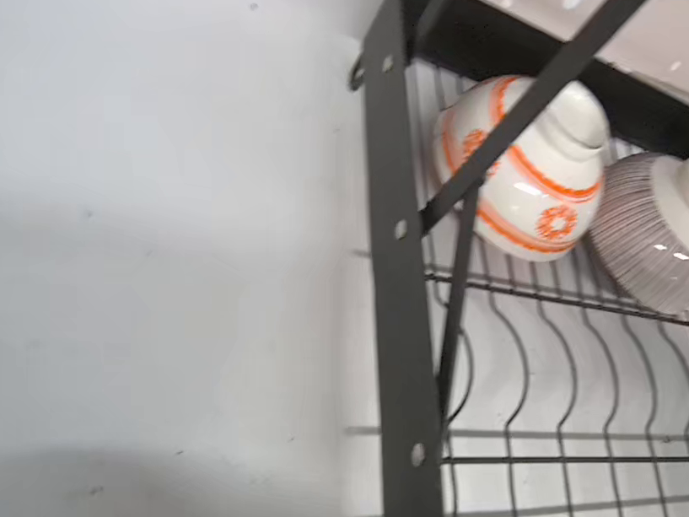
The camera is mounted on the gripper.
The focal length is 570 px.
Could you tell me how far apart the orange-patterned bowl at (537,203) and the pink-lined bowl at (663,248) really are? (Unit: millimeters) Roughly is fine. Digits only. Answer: 101
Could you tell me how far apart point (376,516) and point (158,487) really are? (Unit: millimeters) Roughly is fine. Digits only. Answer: 92
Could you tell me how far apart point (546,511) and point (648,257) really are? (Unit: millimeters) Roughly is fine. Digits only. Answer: 163
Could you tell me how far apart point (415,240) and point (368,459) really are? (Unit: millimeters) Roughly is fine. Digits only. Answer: 99
